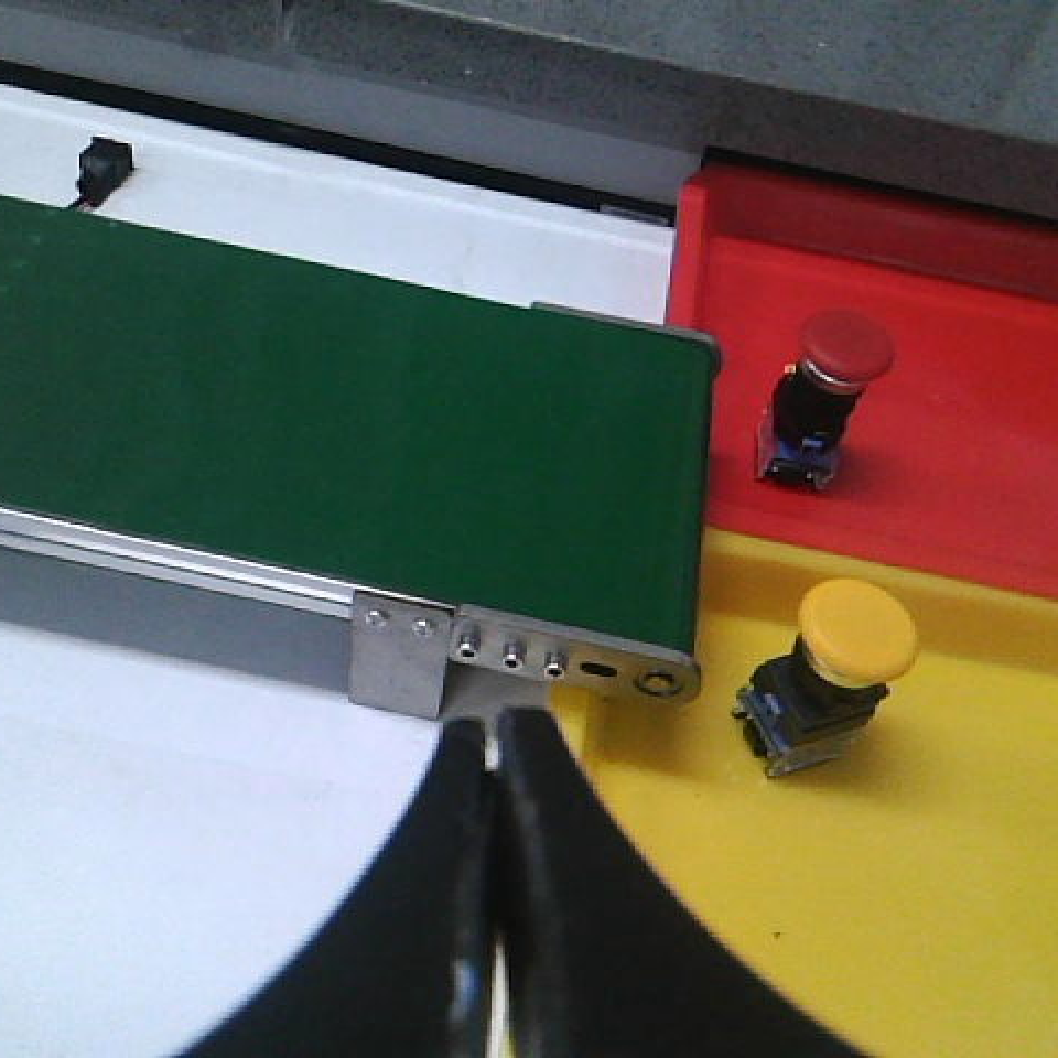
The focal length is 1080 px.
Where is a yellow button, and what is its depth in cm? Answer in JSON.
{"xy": [858, 629], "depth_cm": 34.5}
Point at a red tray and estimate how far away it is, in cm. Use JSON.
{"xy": [1023, 457], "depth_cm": 51.0}
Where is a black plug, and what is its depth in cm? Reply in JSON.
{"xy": [104, 164], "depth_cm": 55.8}
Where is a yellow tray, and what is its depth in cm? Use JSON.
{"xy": [979, 882], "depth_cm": 37.5}
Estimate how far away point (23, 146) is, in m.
0.59
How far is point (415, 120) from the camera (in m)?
0.58
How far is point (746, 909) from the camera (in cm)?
36.0
